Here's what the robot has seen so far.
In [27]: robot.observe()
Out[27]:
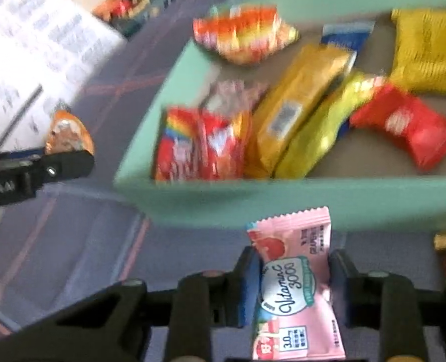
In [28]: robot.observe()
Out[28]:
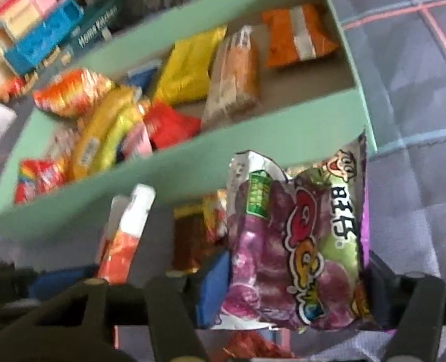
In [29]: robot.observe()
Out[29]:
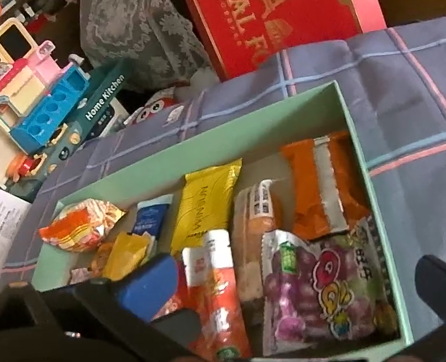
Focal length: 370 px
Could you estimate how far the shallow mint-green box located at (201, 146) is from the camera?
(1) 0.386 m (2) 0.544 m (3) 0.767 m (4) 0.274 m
(1)
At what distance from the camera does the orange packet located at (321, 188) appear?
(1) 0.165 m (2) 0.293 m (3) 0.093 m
(2)
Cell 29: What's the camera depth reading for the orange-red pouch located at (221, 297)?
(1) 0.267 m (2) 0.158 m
(1)
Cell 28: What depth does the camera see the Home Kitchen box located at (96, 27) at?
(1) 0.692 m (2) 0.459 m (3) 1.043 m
(3)
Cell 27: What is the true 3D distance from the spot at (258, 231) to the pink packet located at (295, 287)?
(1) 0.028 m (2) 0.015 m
(1)
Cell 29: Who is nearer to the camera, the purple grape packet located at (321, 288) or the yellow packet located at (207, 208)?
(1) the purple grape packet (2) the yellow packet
(1)
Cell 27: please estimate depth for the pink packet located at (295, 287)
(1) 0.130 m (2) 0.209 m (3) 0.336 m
(1)
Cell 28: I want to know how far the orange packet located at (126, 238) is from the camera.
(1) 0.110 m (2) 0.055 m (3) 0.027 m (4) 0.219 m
(4)
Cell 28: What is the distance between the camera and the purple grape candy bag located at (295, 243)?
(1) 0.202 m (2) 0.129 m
(2)
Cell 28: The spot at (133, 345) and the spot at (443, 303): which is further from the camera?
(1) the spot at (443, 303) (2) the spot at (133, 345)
(2)
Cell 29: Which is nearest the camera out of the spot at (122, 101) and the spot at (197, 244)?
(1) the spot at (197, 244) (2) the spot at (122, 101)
(1)
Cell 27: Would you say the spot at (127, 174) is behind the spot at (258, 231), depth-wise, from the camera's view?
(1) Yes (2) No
(1)
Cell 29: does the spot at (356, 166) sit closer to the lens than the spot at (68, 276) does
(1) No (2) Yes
(2)
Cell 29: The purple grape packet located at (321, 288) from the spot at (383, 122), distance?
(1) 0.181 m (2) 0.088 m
(1)
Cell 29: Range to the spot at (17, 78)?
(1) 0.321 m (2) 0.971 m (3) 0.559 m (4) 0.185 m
(2)
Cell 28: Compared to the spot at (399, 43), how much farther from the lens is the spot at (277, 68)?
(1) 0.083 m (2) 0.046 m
(2)
